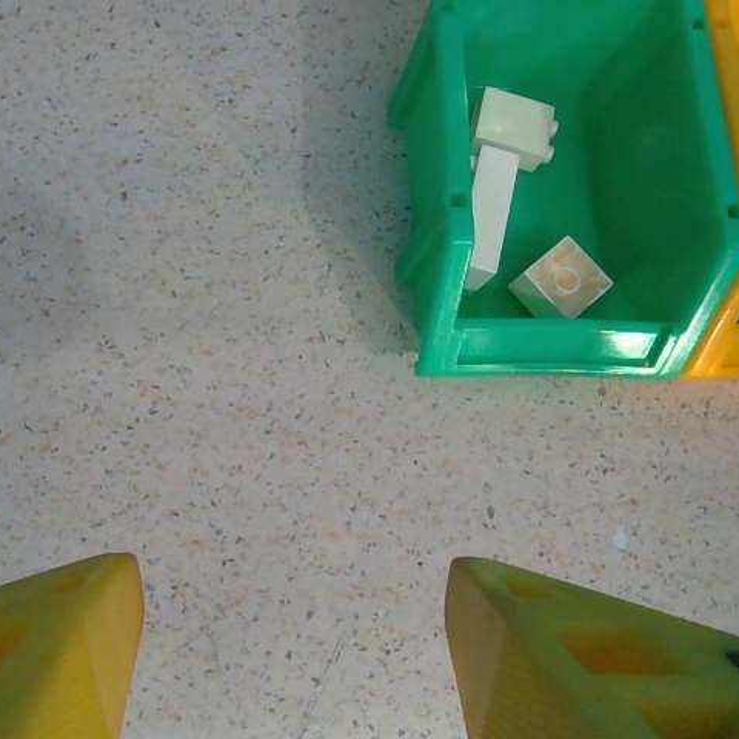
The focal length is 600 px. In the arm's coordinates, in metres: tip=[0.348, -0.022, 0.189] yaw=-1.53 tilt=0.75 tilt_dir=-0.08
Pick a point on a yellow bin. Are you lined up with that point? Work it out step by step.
Yellow bin: pixel (735, 350)
Spot straight below the gripper: (249, 553)
Offset right in the picture ≈ 0.210 m
Offset up in the picture ≈ 0.088 m
Picture right, in the arm's axes = (cos(yaw), sin(yaw)) = (cos(-1.53), sin(-1.53)) = (0.041, -0.999)
Picture up, in the arm's axes = (-sin(yaw), cos(yaw)) = (0.999, 0.041)
Move = offset right * picture right + offset up * picture up = 0.210 * (0.041, -0.999) + 0.088 * (0.999, 0.041) = (0.097, -0.206) m
Target = tip + move = (0.348, -0.022) + (0.097, -0.206) = (0.445, -0.228) m
Distance to move = sqrt(0.097^2 + (-0.206)^2) = 0.228 m
Lined up (within 0.02 m)? 0.228 >= 0.02, so no
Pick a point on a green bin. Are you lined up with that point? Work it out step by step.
Green bin: pixel (639, 183)
Spot straight below the gripper: (249, 553)
Offset right in the picture ≈ 0.175 m
Offset up in the picture ≈ 0.166 m
Picture right, in the arm's axes = (cos(yaw), sin(yaw)) = (cos(-1.53), sin(-1.53)) = (0.041, -0.999)
Picture up, in the arm's axes = (-sin(yaw), cos(yaw)) = (0.999, 0.041)
Move = offset right * picture right + offset up * picture up = 0.175 * (0.041, -0.999) + 0.166 * (0.999, 0.041) = (0.173, -0.168) m
Target = tip + move = (0.348, -0.022) + (0.173, -0.168) = (0.521, -0.190) m
Distance to move = sqrt(0.173^2 + (-0.168)^2) = 0.241 m
Lined up (within 0.02 m)? 0.241 >= 0.02, so no
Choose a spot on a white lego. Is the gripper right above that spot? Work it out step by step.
White lego: pixel (564, 284)
Spot straight below the gripper: (249, 553)
Offset right in the picture ≈ 0.144 m
Offset up in the picture ≈ 0.123 m
Picture right, in the arm's axes = (cos(yaw), sin(yaw)) = (cos(-1.53), sin(-1.53)) = (0.041, -0.999)
Picture up, in the arm's axes = (-sin(yaw), cos(yaw)) = (0.999, 0.041)
Move = offset right * picture right + offset up * picture up = 0.144 * (0.041, -0.999) + 0.123 * (0.999, 0.041) = (0.129, -0.139) m
Target = tip + move = (0.348, -0.022) + (0.129, -0.139) = (0.477, -0.161) m
Distance to move = sqrt(0.129^2 + (-0.139)^2) = 0.190 m
Lined up (within 0.02 m)? 0.190 >= 0.02, so no
